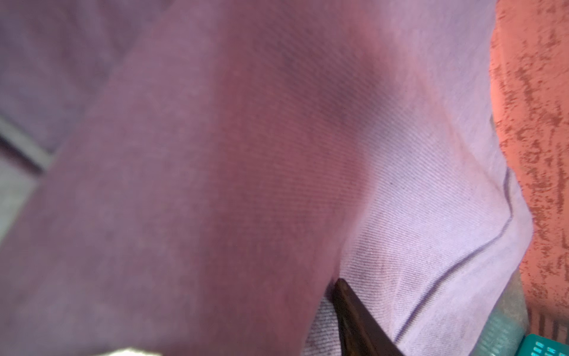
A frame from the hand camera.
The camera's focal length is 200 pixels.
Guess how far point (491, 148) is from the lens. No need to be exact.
7 inches
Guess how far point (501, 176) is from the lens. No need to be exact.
7 inches
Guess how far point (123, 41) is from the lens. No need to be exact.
2 inches
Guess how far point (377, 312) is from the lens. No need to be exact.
5 inches
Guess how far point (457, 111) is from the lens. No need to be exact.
5 inches
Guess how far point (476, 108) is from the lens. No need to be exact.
6 inches
